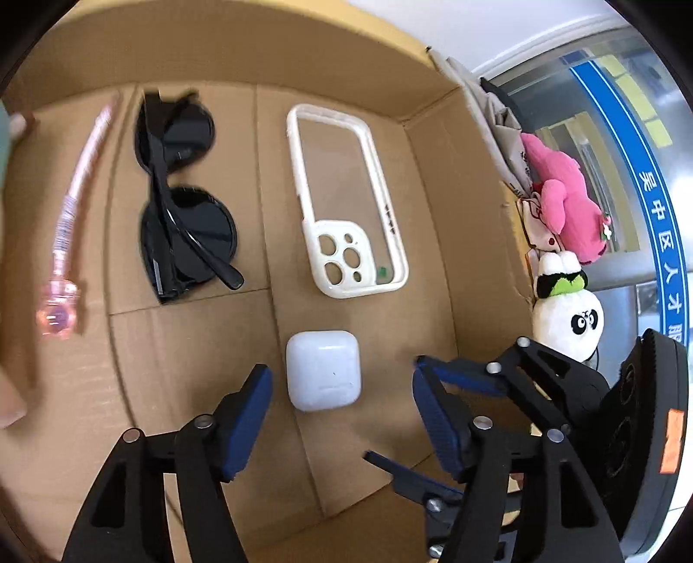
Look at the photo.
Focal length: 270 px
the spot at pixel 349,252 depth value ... 17.7 centimetres
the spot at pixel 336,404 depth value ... 13.8 centimetres
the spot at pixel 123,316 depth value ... 10.0 centimetres
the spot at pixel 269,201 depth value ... 15.2 centimetres
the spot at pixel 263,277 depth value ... 14.6 centimetres
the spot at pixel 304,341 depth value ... 13.3 centimetres
